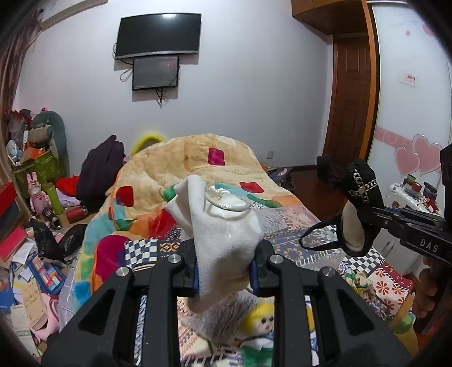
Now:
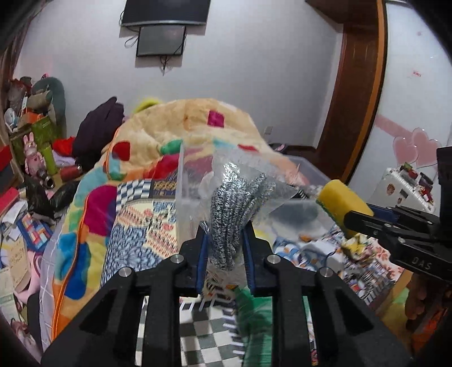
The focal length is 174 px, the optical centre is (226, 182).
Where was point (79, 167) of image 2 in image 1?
[85, 209]
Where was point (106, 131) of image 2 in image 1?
[108, 172]
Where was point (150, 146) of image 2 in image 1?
[152, 190]
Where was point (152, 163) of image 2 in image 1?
[157, 209]
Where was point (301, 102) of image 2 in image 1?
[299, 122]
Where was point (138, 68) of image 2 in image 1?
[136, 102]
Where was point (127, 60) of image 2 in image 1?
[124, 94]
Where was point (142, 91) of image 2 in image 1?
[141, 126]
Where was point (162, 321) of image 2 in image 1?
on the gripper
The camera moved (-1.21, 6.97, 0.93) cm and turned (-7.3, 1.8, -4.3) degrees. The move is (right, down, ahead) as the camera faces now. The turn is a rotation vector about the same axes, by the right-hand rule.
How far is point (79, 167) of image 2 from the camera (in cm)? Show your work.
Match in image 1: (85, 209)
Lens distortion: too large to triangulate
Depth by eye: about 60.6 cm
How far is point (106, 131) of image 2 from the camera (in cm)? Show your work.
Match in image 1: (108, 172)
Lens distortion: too large to triangulate
Depth by eye: about 62.5 cm
